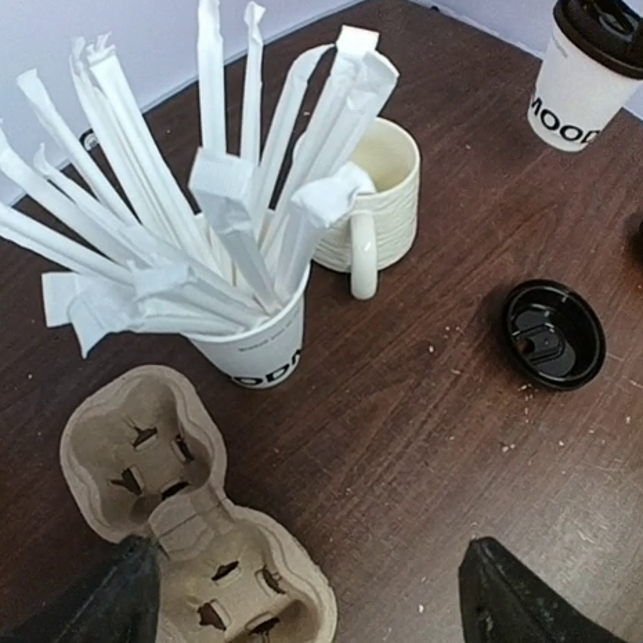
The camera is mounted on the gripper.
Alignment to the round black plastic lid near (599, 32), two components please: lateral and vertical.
right by 8 in; up by 7 in
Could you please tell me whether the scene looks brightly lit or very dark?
Fairly brightly lit
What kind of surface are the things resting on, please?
They are resting on a dark brown surface with a wood-grain look.
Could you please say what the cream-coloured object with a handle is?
A mug
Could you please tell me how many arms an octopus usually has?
An octopus usually has eight arms.
